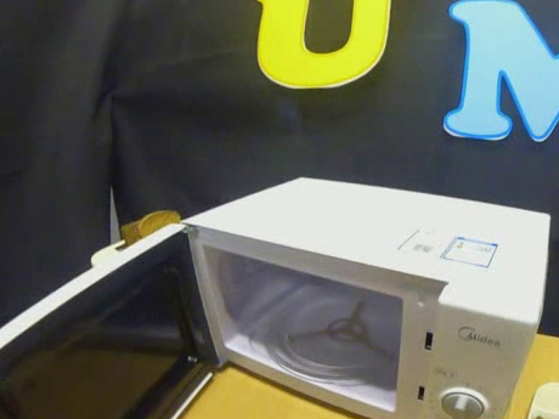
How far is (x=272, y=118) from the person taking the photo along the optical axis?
76.8cm

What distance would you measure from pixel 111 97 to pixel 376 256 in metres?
0.883

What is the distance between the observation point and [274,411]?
1.384 ft

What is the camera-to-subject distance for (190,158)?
885 mm

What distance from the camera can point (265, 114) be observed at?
2.536ft

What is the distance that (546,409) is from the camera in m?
0.350

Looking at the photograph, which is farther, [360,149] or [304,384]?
[360,149]

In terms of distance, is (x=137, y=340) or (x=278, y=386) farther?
(x=278, y=386)

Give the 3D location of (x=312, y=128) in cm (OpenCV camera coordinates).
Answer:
(5.7, -17.7, 73.1)

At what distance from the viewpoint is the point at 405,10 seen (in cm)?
59.0

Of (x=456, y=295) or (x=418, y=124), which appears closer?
(x=456, y=295)

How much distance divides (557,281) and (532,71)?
0.420 metres

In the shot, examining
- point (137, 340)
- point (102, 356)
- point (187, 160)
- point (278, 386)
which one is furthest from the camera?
point (187, 160)

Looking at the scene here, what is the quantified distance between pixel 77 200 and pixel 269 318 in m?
0.641

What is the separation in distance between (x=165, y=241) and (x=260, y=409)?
258mm

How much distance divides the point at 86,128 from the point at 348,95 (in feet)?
2.134

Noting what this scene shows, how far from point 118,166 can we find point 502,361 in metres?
0.930

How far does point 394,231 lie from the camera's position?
1.341 ft

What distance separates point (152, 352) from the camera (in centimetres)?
42.5

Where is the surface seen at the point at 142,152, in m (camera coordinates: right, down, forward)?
(-0.341, -0.165, 0.911)

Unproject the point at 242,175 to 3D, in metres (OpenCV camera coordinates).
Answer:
(-0.082, -0.084, 0.839)

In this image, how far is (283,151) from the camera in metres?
0.773

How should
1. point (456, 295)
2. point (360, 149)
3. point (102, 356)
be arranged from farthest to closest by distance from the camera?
1. point (360, 149)
2. point (102, 356)
3. point (456, 295)
